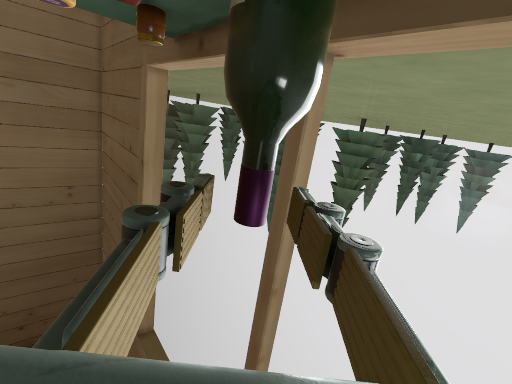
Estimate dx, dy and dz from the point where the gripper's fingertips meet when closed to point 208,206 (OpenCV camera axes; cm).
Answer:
(-3.3, -0.2, 0.5)

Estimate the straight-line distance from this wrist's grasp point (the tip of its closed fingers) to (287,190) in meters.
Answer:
0.385

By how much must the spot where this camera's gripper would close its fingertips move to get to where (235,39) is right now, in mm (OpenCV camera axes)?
(-11, -116, -18)

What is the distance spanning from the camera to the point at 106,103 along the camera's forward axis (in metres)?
1.895

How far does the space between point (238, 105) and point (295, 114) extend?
0.140ft

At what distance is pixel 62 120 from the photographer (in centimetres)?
190.4

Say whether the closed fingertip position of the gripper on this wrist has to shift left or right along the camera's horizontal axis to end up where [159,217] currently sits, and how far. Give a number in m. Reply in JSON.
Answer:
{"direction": "left", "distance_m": 0.040}

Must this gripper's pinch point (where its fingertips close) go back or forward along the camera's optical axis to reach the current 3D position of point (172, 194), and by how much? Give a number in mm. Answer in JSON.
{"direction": "back", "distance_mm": 37}

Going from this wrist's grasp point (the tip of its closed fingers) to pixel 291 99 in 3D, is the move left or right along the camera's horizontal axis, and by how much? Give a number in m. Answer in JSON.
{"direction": "right", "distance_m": 0.028}

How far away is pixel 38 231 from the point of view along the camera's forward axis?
2019mm

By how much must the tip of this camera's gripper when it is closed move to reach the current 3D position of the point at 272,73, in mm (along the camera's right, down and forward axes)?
(14, -90, -25)

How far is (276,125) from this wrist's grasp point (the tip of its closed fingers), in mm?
65

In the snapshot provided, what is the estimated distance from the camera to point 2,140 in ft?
5.719

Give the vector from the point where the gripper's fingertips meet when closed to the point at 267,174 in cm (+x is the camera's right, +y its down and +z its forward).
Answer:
(1.3, -2.7, 1.9)

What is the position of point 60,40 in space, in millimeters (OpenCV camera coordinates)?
(-1298, -1006, 1770)

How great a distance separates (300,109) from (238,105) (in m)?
0.046

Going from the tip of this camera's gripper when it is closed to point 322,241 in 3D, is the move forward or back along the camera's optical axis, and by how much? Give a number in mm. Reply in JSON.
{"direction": "back", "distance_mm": 66}

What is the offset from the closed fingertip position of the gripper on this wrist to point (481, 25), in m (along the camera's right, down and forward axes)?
(0.259, -0.202, 0.103)

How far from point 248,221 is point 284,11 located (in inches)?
5.99

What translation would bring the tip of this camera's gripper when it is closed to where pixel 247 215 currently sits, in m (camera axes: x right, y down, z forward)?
(-0.004, 0.007, 0.027)
